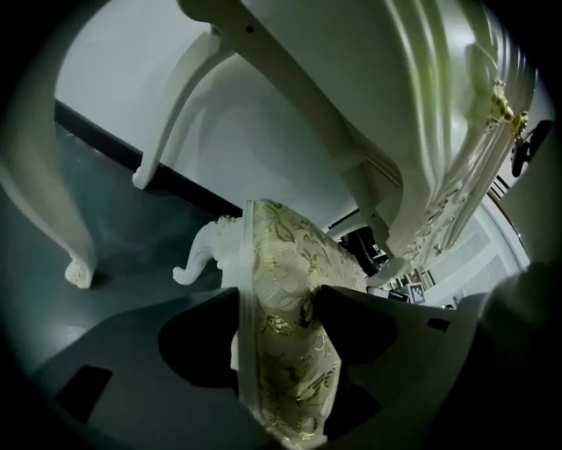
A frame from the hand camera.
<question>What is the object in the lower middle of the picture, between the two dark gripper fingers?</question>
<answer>A small stool with a patterned cushion</answer>
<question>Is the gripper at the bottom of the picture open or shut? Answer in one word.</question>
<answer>Open</answer>
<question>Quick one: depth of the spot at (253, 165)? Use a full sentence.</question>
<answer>The distance between the lens and the spot at (253, 165) is 0.454 meters.</answer>
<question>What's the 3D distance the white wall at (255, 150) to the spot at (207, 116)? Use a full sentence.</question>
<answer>A straight line from the white wall at (255, 150) to the spot at (207, 116) would be 0.187 meters long.</answer>
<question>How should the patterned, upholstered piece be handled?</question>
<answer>Grip it gently to protect the fabric</answer>
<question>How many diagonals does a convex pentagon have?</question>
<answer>A convex pentagon has five diagonals.</answer>
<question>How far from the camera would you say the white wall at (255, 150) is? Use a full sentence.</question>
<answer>From the viewpoint of this photo, the white wall at (255, 150) is 0.415 meters away.</answer>
